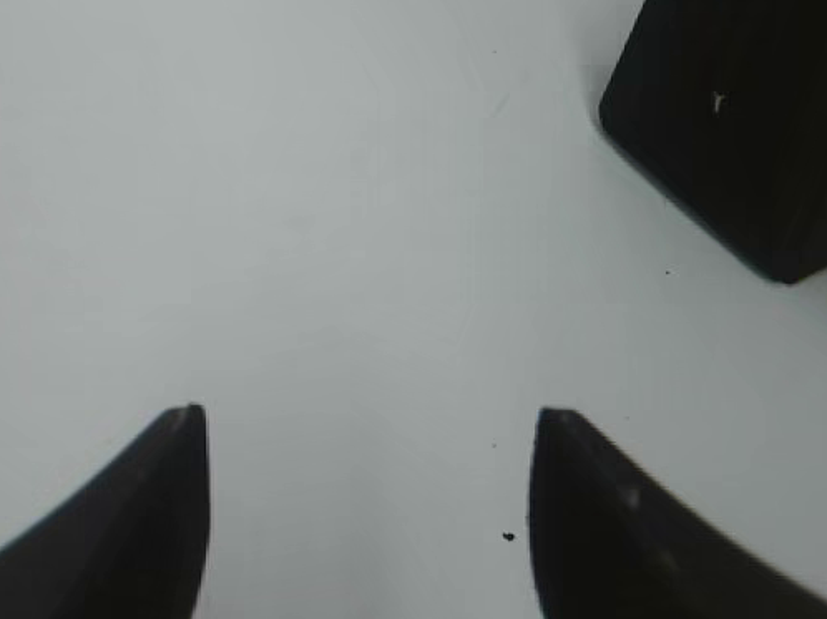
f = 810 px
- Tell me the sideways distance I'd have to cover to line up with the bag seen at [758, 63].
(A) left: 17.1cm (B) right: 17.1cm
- B
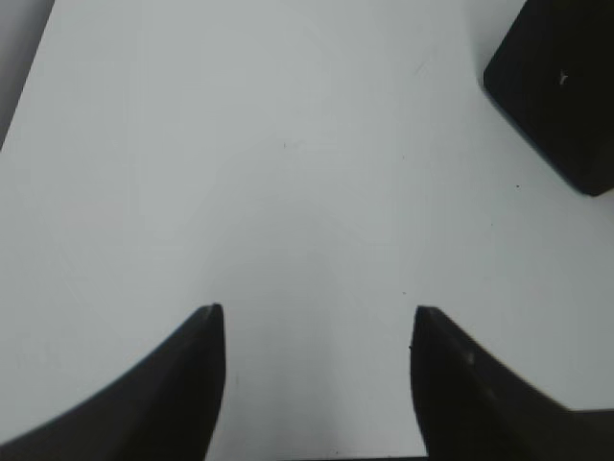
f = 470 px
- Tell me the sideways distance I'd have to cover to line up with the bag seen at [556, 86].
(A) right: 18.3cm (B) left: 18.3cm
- A
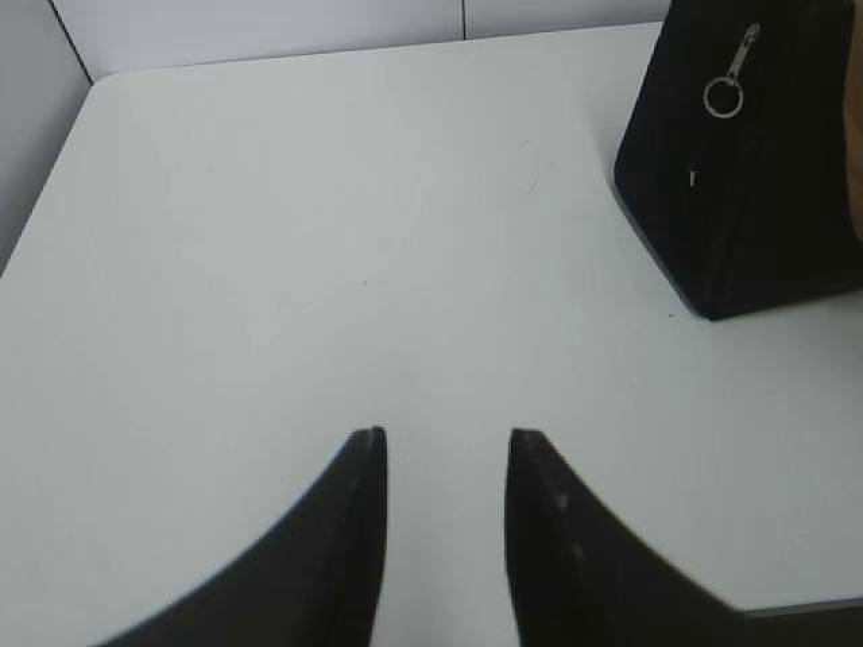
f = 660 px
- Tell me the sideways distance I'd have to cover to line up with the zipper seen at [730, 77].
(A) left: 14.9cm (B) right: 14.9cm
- B
